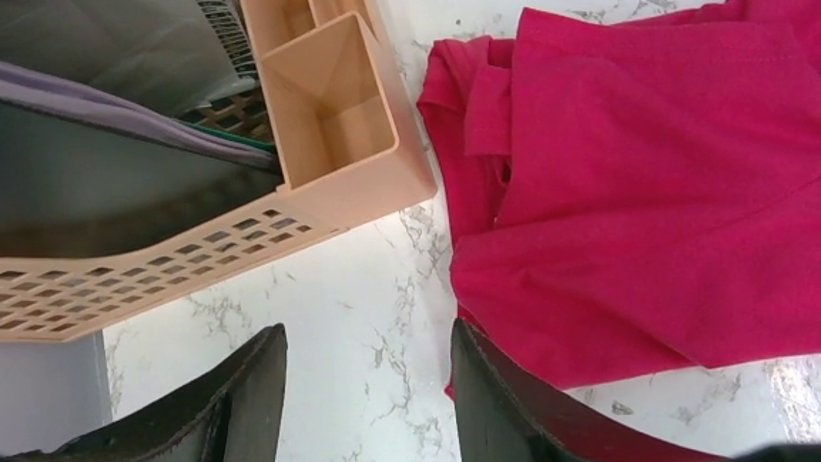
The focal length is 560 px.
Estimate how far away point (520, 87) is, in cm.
29.7
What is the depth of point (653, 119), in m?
0.29
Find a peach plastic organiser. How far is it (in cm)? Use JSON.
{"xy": [312, 42], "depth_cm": 30.6}
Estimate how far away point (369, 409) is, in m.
0.35
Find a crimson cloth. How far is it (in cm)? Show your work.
Location: (632, 163)
Opposite edges: (617, 25), (660, 370)
Size in the image = √((660 - 617)² + (370 - 25)²) = 348 px
Real size ≈ 18.7 cm
Depth = focal length · real size / size in the image = 560 · 18.7 / 348 = 30.1 cm
